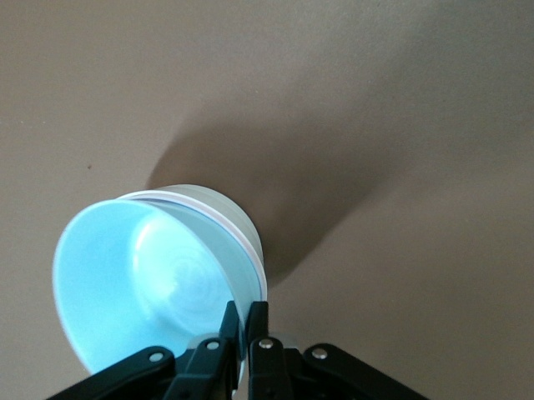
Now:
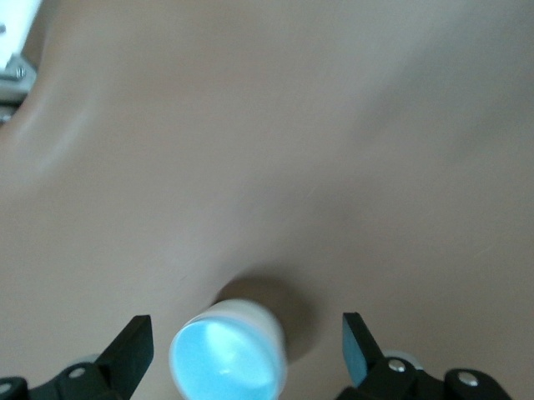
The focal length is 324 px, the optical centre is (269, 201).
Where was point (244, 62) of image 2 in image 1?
out of view
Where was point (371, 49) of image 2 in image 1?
out of view
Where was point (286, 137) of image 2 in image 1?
out of view
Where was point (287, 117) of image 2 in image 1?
out of view
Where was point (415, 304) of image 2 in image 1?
[518, 117]
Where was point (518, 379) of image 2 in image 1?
out of view
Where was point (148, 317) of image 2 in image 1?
on the gripper
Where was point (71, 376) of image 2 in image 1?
on the gripper
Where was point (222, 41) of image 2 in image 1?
out of view
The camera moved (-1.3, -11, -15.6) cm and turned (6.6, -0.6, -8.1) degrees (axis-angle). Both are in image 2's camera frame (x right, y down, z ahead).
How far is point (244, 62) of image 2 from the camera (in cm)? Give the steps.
Match in image 1: out of view, so can't triangulate
Depth ≈ 30.8 cm
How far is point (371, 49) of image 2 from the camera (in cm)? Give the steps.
Match in image 1: out of view, so can't triangulate
Depth ≈ 28.1 cm
